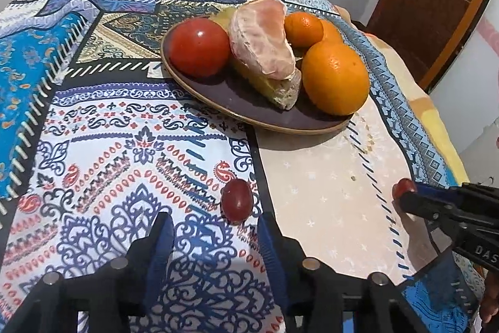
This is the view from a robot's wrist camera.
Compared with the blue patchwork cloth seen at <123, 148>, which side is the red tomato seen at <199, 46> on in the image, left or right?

right

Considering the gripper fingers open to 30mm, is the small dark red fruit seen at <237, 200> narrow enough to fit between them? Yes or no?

yes

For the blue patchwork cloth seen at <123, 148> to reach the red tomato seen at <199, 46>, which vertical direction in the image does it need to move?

up

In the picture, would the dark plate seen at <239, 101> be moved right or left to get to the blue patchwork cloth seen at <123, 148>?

left

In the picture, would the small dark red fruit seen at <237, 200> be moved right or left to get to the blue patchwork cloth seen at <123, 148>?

left

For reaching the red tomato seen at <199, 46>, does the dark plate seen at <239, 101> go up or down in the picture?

up

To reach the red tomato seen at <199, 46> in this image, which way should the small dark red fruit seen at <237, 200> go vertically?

up

